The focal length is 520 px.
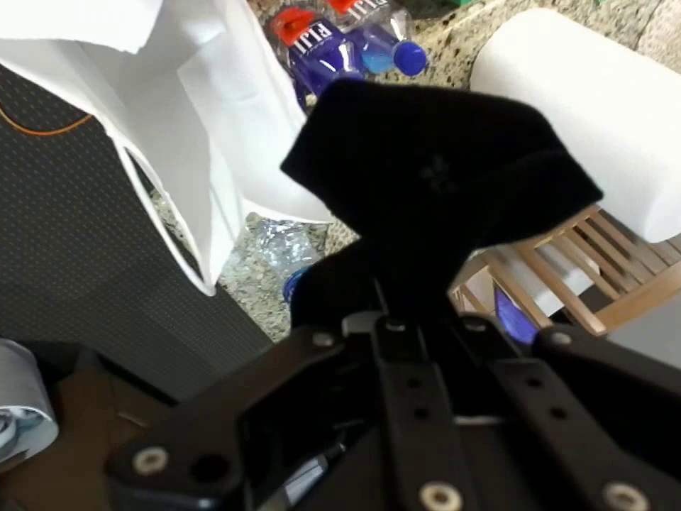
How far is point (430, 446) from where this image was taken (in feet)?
0.26

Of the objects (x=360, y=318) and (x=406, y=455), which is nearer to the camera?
(x=406, y=455)

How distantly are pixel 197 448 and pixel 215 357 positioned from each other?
2378 millimetres

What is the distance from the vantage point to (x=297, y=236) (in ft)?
2.18

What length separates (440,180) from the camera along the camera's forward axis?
0.14 m

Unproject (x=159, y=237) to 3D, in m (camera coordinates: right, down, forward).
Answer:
(-0.628, -0.063, 1.772)

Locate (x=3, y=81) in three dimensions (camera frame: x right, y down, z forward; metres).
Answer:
(-0.842, -0.433, 1.261)

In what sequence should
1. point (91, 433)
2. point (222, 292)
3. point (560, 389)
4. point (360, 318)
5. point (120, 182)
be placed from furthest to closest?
1. point (222, 292)
2. point (91, 433)
3. point (120, 182)
4. point (360, 318)
5. point (560, 389)

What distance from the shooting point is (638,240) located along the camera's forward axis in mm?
1620

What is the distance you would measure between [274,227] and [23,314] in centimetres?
148.0

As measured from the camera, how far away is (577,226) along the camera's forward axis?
1.62m

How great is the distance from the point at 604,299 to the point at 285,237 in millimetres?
1383

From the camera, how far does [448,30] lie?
0.61m

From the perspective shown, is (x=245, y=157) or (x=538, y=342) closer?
(x=538, y=342)

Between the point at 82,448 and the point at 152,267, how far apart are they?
0.65m

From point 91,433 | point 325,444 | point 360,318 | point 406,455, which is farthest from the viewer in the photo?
point 91,433

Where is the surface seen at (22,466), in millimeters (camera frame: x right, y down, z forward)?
(-1056, 701, 1678)

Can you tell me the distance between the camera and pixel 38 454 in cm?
170.9

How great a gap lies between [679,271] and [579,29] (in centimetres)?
106.8

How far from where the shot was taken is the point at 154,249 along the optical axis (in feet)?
5.89

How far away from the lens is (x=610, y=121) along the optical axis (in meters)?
0.53

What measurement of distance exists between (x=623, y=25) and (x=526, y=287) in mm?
996

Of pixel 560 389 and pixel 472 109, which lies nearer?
pixel 560 389
